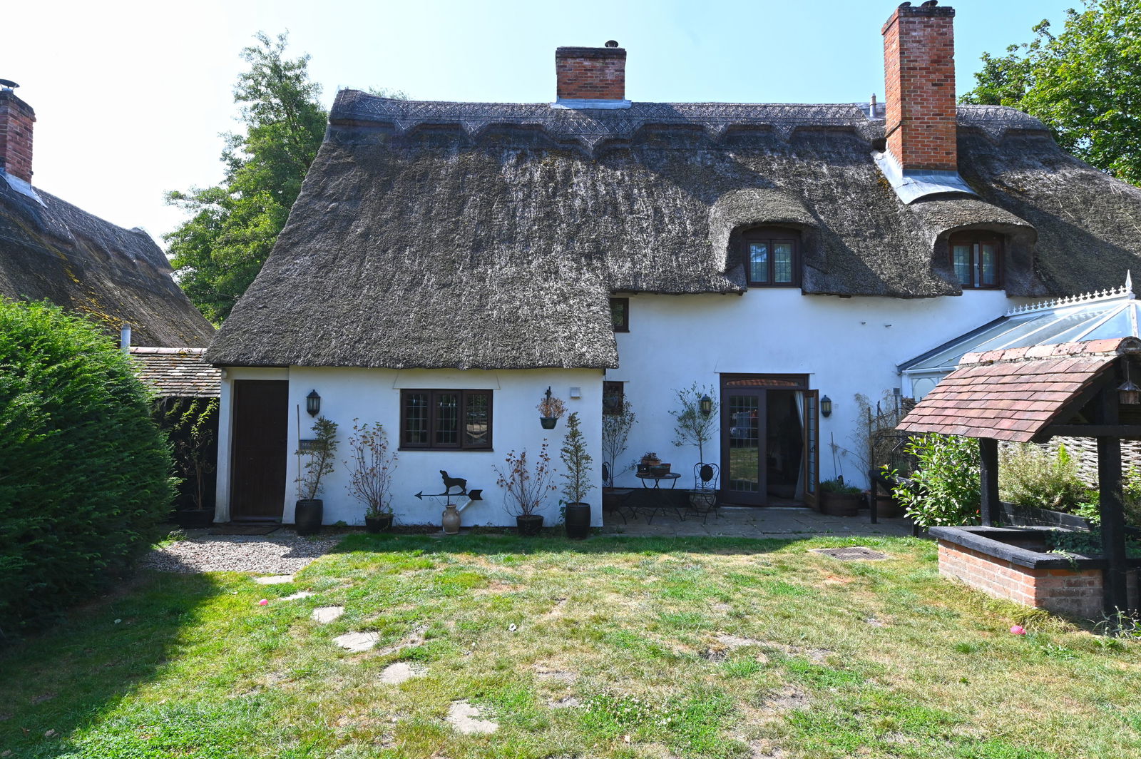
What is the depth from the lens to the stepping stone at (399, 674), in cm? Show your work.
Edges: (382, 682), (424, 667)
True size parallel to the image plane ≈ 31.0 cm
Size in the image = √((424 − 382)² + (682 − 667)²) = 45 px
Focal length ≈ 660 px
Distance = focal length × true size ÷ size in the image = 660 × 31.0 ÷ 45 = 454.7 cm
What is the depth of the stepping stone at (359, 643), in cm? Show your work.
Edges: (333, 638), (379, 638)
True size parallel to the image plane ≈ 36.0 cm
Size in the image = 379 − 333 = 46 px
Distance = focal length × true size ÷ size in the image = 660 × 36.0 ÷ 46 = 516.5 cm
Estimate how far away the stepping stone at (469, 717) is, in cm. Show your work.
Edges: (449, 707), (496, 730)
True size parallel to the image plane ≈ 31.2 cm
Size in the image = √((496 − 449)² + (730 − 707)²) = 52 px
Distance = focal length × true size ÷ size in the image = 660 × 31.2 ÷ 52 = 396.0 cm
